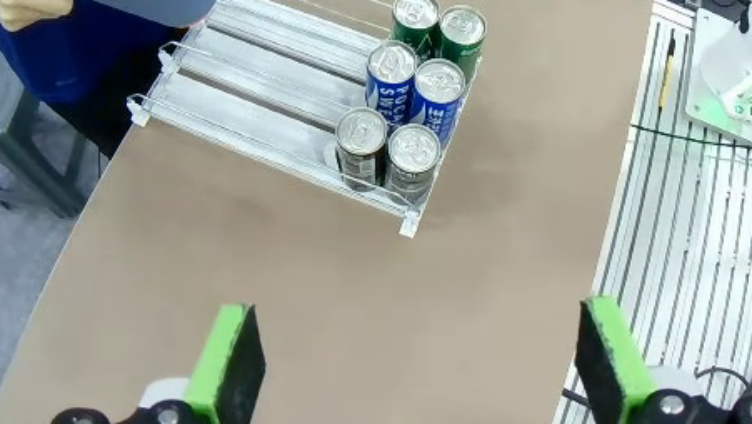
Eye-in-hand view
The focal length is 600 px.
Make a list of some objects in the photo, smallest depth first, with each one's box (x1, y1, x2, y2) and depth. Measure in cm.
- blue soda can: [409, 58, 465, 147]; 60.1 cm
- blue soda can: [365, 40, 417, 129]; 60.9 cm
- green soda can: [440, 5, 487, 82]; 63.6 cm

